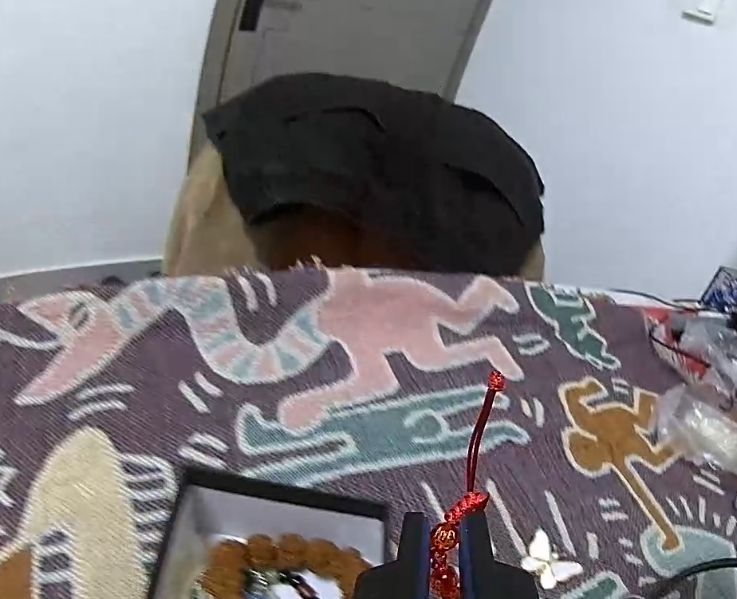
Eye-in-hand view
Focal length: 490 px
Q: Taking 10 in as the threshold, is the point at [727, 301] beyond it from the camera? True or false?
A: true
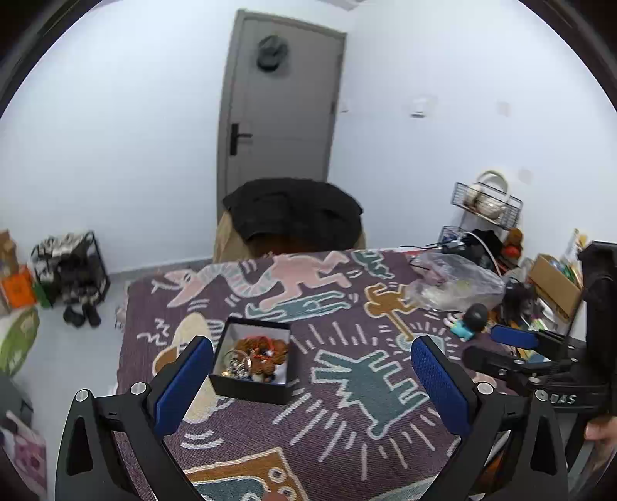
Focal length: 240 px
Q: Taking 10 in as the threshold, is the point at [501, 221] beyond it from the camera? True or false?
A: true
